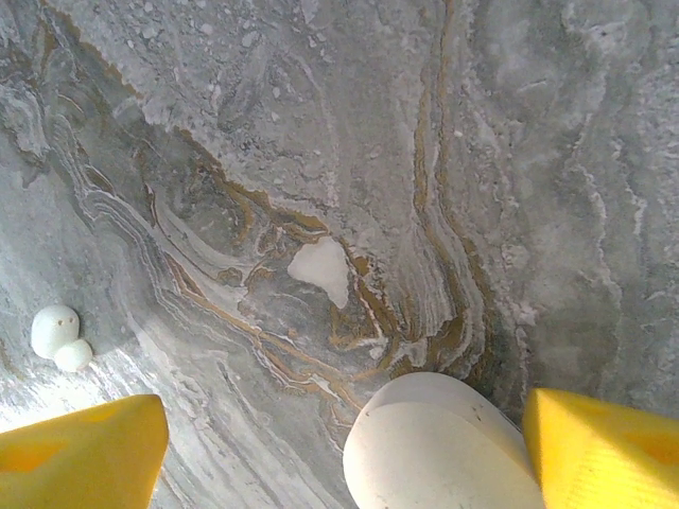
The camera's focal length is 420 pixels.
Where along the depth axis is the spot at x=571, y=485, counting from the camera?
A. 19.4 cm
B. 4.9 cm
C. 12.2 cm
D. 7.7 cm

D

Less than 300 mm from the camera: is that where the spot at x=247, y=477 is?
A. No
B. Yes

B

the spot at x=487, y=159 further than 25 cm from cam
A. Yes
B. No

B

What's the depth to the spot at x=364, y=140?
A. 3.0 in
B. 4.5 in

B

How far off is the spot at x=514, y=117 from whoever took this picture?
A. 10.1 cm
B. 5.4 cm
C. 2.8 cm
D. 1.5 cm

A

